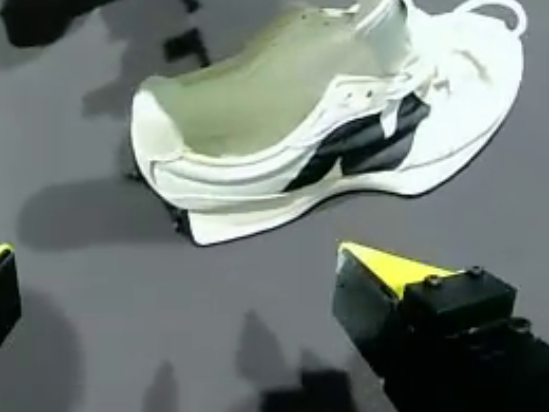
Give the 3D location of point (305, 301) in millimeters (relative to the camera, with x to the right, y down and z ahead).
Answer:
(22, 64, 295)

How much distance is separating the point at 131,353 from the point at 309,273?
132 millimetres

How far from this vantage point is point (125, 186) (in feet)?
1.130

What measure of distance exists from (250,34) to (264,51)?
0.150 meters

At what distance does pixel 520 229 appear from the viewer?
0.291 meters

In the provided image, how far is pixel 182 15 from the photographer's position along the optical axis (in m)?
0.415

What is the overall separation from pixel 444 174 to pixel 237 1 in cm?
26.6

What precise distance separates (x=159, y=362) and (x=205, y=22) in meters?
0.311

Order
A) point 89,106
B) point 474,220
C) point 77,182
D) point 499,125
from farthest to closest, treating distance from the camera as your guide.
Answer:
point 89,106, point 77,182, point 499,125, point 474,220

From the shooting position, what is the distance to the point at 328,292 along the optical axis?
11.63 inches

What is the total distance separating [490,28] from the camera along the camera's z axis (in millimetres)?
287

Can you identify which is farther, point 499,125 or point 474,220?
point 499,125

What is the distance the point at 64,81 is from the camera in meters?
0.403

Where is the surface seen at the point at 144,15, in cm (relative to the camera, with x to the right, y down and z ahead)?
(-13.3, -19.8, 42.3)

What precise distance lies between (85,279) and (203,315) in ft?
0.316

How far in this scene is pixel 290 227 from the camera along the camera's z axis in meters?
0.317

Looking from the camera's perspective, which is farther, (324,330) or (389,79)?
(324,330)

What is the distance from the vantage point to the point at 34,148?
372 millimetres

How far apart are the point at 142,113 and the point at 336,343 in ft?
0.614

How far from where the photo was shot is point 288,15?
242 mm

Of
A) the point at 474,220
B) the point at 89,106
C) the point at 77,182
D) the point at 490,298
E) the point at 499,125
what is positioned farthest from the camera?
the point at 89,106

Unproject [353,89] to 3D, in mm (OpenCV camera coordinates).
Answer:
(42, -58, 224)

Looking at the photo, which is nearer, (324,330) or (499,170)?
(324,330)
